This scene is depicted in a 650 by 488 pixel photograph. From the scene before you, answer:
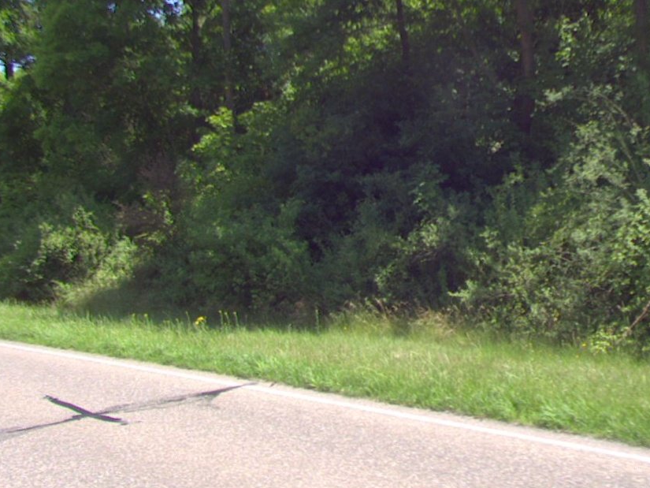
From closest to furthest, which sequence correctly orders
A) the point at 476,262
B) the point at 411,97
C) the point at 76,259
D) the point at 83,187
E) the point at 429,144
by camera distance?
the point at 476,262, the point at 429,144, the point at 411,97, the point at 76,259, the point at 83,187

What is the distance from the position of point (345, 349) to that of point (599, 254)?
352cm

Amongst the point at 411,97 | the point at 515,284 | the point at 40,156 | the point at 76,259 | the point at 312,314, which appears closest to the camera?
the point at 515,284

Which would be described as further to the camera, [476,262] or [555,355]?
[476,262]

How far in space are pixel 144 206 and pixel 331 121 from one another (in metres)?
6.71

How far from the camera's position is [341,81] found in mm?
19167

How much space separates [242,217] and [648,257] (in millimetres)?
9483

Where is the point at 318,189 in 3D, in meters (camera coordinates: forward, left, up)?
(16.04, 0.10, 1.08)

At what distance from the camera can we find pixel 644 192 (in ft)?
35.9

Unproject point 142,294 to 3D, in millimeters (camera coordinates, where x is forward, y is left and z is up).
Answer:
(19121, 4269, -1148)

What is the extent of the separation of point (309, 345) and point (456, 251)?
3.27 m

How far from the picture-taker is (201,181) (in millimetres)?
19868

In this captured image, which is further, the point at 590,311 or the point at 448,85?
the point at 448,85

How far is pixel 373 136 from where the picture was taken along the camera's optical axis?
1600 cm

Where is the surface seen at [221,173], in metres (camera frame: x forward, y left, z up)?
(20.01, 2.56, 1.74)

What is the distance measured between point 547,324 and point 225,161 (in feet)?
37.7

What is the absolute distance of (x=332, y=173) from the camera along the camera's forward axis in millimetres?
16049

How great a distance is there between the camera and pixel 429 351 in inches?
382

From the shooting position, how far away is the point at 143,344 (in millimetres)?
10524

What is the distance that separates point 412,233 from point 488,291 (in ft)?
5.84

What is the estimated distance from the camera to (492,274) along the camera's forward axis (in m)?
12.2

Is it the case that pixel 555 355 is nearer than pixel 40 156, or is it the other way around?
pixel 555 355

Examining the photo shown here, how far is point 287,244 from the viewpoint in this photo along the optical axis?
14.0 metres
